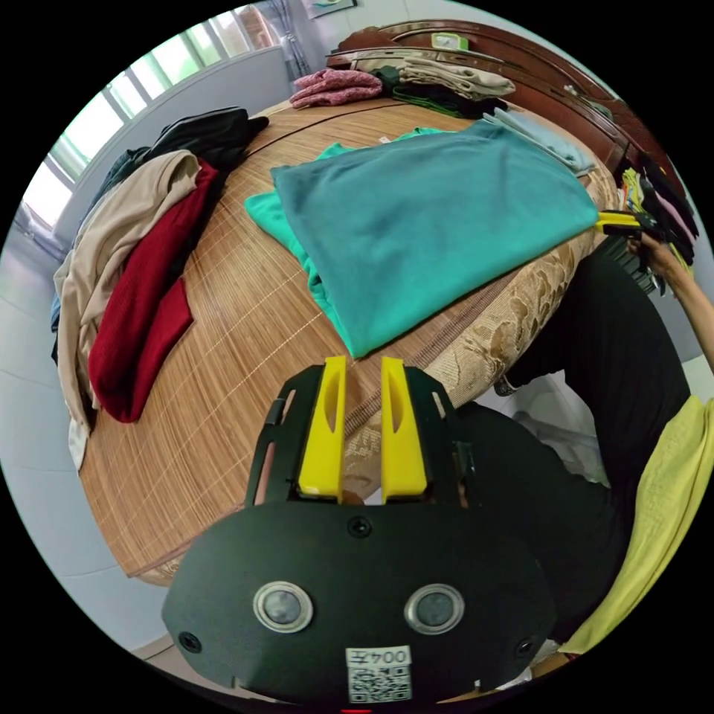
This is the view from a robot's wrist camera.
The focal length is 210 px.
**For this image, determine the depth of point (171,395).
a) 15 cm
b) 23 cm**
b) 23 cm

**Camera distance of point (296,282)?
a) 35 cm
b) 24 cm**
b) 24 cm

**What distance separates point (446,359) from the camera?
a) 39 cm
b) 19 cm
c) 78 cm
d) 10 cm**
b) 19 cm

**Please tell me the depth of point (220,422) as seen from the camera.
a) 10 cm
b) 88 cm
c) 43 cm
d) 21 cm**
d) 21 cm

